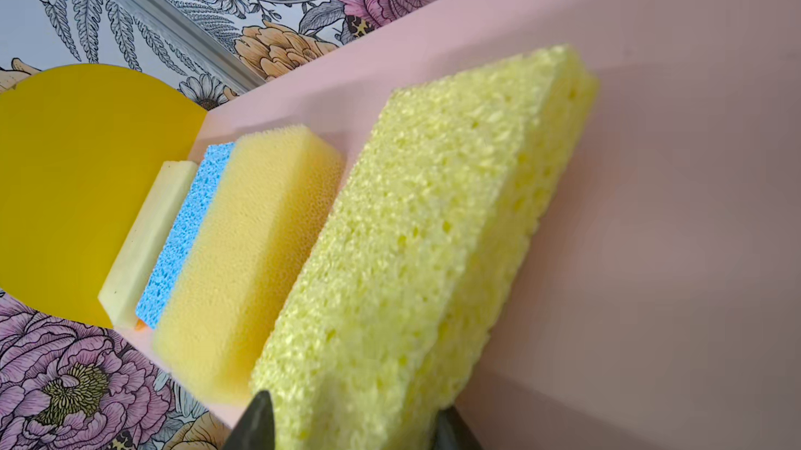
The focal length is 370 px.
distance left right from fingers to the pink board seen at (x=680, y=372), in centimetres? 6.8 centimetres to the right
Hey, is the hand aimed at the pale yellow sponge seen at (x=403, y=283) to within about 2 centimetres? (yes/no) No
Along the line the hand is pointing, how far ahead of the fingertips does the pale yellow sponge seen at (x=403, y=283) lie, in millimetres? 8 millimetres
